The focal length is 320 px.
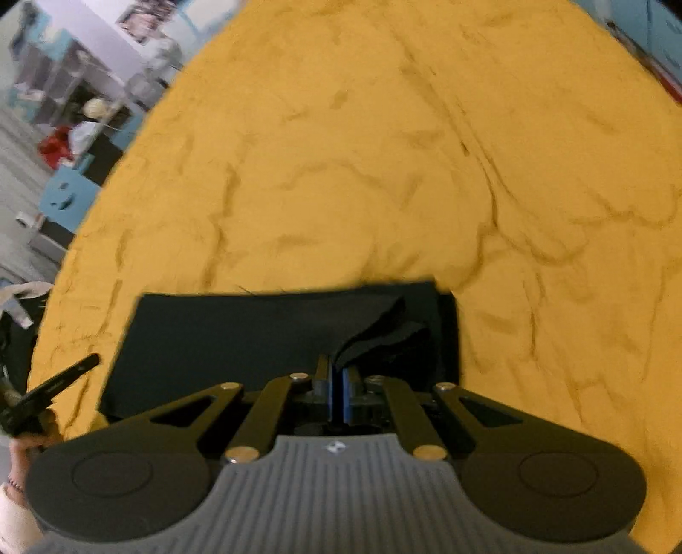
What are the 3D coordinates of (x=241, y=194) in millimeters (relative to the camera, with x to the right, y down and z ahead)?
(-145, -133, 440)

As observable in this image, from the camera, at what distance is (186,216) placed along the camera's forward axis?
504 millimetres

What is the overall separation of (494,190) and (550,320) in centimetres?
12.6

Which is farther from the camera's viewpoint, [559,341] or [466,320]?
[466,320]

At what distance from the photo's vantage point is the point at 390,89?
38.4 cm

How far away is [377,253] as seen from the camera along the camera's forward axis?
0.911ft

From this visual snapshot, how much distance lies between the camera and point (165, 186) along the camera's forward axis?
24.80 inches

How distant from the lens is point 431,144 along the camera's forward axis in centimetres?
30.1

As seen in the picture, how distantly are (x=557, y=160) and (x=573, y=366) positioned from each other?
0.186 m

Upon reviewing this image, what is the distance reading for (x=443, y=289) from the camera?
234 mm

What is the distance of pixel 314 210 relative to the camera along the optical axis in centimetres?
34.1

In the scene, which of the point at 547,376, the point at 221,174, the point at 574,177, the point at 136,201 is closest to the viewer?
the point at 547,376

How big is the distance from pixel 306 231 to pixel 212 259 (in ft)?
0.510

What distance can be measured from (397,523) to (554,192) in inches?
10.80

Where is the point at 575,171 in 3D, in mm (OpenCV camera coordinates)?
(209, -101, 213)

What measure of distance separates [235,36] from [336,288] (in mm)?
1201

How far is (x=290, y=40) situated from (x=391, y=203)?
0.820 meters

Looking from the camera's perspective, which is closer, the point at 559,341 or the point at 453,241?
the point at 559,341

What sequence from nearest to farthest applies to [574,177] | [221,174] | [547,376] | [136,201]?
1. [547,376]
2. [574,177]
3. [221,174]
4. [136,201]

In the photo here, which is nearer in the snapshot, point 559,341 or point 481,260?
point 559,341

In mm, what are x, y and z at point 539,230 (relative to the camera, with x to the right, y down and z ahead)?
(158, -43, 215)

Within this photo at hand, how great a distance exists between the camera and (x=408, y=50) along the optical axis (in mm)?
422

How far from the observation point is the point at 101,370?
1.482ft
